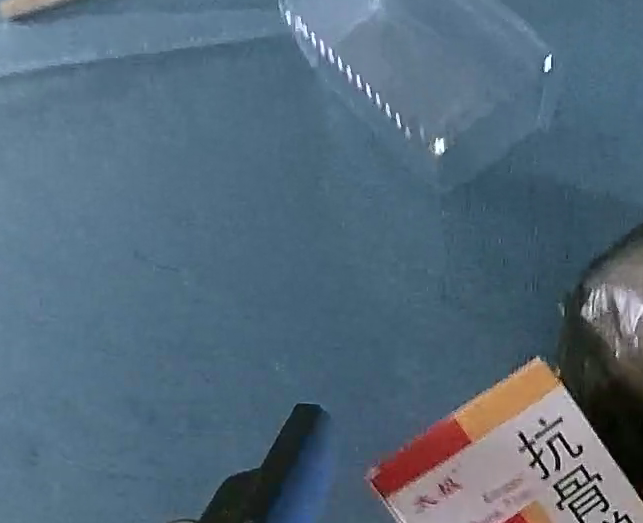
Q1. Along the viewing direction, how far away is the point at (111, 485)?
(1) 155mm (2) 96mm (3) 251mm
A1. 1

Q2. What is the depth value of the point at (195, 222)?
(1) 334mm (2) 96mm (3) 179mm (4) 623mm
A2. 3

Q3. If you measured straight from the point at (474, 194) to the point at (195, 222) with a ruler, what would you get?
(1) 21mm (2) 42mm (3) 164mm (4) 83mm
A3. 4

